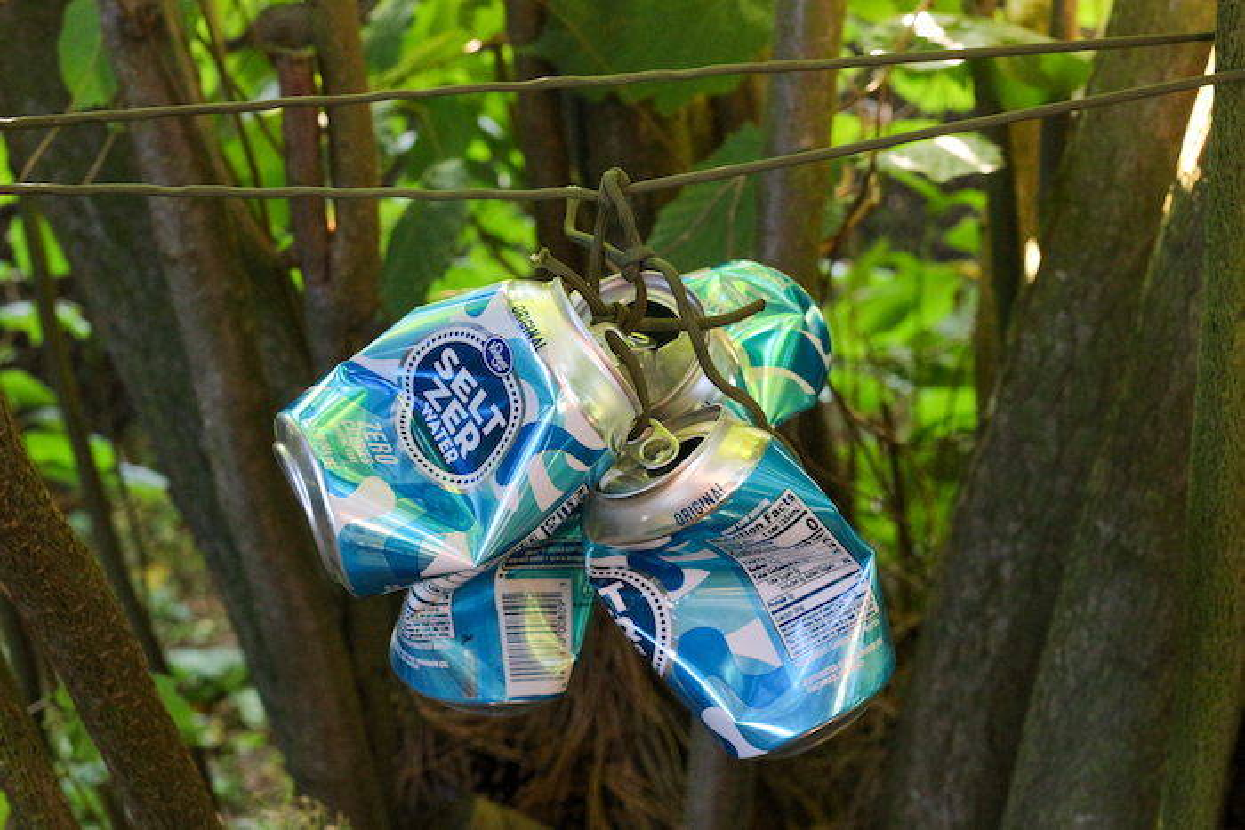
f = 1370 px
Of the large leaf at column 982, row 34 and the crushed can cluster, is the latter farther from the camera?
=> no
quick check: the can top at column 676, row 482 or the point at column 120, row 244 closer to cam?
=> the can top at column 676, row 482
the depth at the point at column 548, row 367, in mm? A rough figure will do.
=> about 415 millimeters
